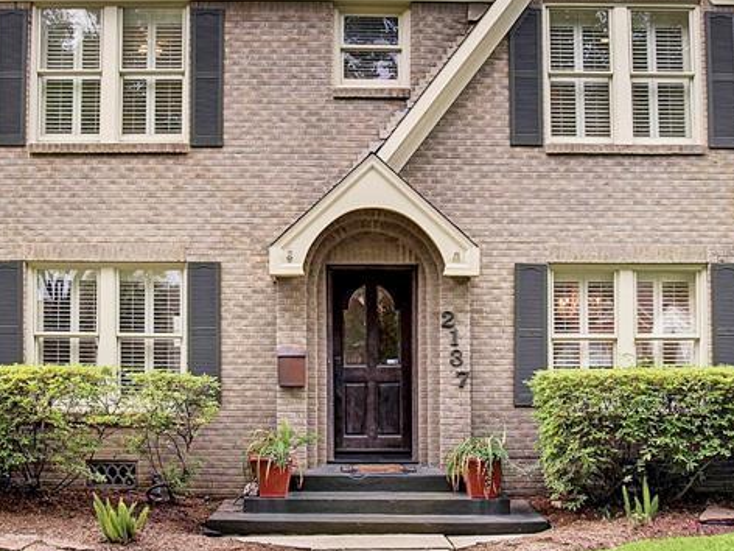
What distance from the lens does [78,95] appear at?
32.3 ft

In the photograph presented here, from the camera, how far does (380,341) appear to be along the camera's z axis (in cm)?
994

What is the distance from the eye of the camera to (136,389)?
8.42 m

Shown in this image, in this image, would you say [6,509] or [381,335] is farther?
[381,335]

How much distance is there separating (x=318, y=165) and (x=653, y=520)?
5.01 metres

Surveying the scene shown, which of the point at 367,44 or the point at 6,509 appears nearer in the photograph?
the point at 6,509

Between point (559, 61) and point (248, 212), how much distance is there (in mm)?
3939

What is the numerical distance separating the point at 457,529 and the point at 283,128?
4.73 meters

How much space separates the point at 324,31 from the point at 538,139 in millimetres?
2721

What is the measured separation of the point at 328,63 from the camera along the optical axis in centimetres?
984

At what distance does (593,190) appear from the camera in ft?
31.9

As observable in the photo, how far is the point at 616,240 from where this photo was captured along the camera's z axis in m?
9.70

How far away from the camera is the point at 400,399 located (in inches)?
389

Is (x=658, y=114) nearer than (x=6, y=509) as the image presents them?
No

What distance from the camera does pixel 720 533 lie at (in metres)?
7.29

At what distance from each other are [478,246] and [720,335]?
2.92 metres

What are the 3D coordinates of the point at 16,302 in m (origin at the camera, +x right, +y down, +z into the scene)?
(-3.87, 0.30, 9.51)

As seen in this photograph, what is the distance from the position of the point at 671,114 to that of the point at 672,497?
14.1 feet

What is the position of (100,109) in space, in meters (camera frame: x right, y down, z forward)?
(-3.03, -1.89, 9.81)

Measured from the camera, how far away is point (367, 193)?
8777 mm

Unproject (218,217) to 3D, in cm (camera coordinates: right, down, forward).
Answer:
(-165, -65, 962)
